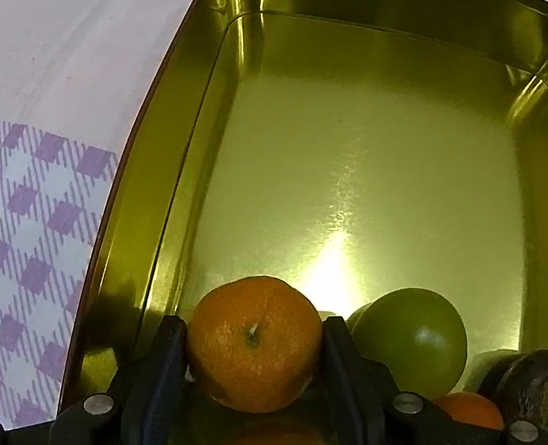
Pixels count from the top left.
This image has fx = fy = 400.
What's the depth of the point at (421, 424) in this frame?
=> 0.069 m.
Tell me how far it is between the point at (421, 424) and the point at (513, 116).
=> 0.157 m.
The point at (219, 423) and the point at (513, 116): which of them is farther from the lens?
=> The point at (513, 116).
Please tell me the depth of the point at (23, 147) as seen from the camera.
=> 0.160 m.
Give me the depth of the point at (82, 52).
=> 0.180 m.
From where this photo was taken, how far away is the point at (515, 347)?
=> 0.132 m.
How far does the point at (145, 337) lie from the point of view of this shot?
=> 0.131 m.
